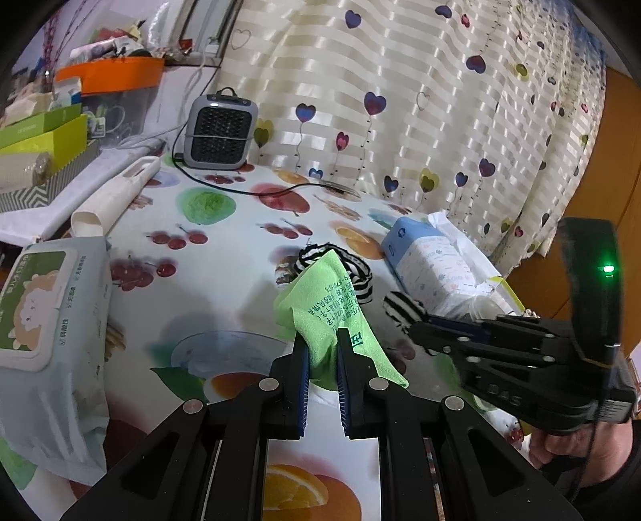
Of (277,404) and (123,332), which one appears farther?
(123,332)

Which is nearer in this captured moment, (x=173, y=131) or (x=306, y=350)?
(x=306, y=350)

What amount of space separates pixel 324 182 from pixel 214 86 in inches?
13.33

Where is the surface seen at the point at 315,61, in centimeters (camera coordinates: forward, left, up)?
(39.9, 0.9, 46.8)

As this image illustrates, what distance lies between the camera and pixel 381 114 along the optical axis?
1.784 feet

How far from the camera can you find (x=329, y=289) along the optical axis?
0.13 meters

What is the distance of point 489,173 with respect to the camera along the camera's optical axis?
0.66m

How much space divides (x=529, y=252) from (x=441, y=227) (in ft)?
2.91

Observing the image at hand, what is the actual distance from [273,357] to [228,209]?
0.21 metres

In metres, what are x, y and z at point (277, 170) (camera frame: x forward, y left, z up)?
(0.466, 0.086, 0.205)

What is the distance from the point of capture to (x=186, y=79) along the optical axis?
0.40 m

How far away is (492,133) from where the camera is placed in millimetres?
566

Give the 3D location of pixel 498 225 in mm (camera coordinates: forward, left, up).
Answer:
(810, -738, 195)

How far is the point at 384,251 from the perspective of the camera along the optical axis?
34.2cm

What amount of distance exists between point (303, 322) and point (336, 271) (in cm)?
4.2

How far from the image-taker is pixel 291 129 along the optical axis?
0.50 metres

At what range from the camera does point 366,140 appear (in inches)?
23.22

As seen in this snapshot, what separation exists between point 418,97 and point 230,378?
0.68 meters

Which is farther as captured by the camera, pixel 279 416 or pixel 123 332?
pixel 123 332

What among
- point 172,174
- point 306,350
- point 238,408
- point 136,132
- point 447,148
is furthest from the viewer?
point 447,148

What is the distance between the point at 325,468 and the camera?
0.12 metres

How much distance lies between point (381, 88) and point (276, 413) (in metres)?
0.68

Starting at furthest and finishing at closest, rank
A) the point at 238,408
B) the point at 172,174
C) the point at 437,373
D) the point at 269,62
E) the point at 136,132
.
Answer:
1. the point at 136,132
2. the point at 269,62
3. the point at 172,174
4. the point at 437,373
5. the point at 238,408
